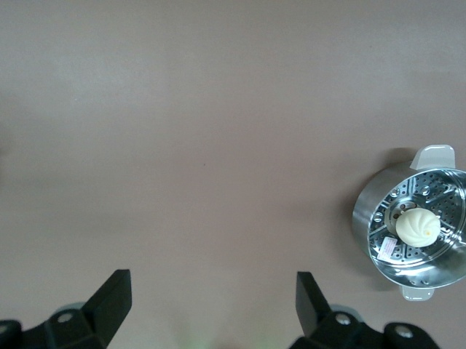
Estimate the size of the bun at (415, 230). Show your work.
Real span ≈ 7.8 cm
Opposite edges: (409, 244), (426, 209)
Span in pixels = √((426 - 409)² + (244 - 209)²) = 39 px
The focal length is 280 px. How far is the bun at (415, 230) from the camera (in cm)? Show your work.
Distance from the camera = focal length × real span / span in pixels = 280 × 7.8 / 39 = 56.0 cm
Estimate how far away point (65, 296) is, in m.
0.65
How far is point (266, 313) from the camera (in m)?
0.66
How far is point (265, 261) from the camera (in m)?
0.62
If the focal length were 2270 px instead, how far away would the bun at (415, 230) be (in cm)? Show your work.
Distance from the camera = focal length × real span / span in pixels = 2270 × 7.8 / 39 = 454.0 cm
